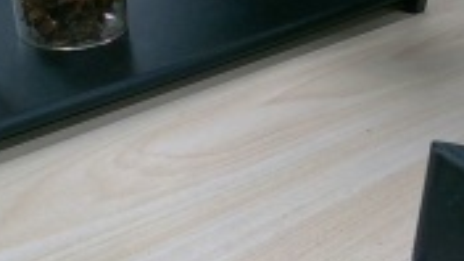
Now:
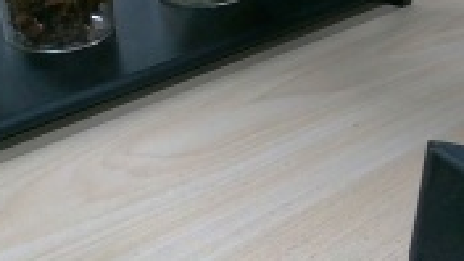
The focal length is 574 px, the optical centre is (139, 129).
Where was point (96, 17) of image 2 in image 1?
[109, 15]
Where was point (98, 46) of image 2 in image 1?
[112, 43]
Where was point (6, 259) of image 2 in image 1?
[19, 255]
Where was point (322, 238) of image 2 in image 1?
[336, 242]
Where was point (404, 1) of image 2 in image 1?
[417, 8]
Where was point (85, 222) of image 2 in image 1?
[98, 220]
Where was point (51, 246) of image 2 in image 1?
[64, 243]
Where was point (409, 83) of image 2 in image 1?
[423, 89]
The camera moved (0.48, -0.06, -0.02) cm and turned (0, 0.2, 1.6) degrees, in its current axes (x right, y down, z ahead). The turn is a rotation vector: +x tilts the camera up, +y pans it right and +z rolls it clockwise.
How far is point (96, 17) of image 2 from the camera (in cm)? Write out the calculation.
Match in image 1: (109, 15)
Lens distortion: small
Without the rotation = (109, 15) rotated by (0, -0.2, -1.6) degrees = (104, 16)
Disparity in x = 104 - 96 = 8 px, too small to triangulate
Depth by eye ~ 31.2 cm
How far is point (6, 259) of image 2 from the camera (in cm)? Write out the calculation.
Match in image 1: (19, 255)
Lens distortion: small
Without the rotation = (19, 255) rotated by (0, -0.2, -1.6) degrees = (20, 258)
Disparity in x = 20 - 6 = 14 px
Pixels from centre = 20 - 139 = -119 px
Depth = (focal length * move right - pixels from centre * move ahead) / disparity = (574 * 0.48 - (-119) * (-0.02)) / 14 = (275.52 - 2.38) / 14 = 273.14 / 14 = 19.5 cm
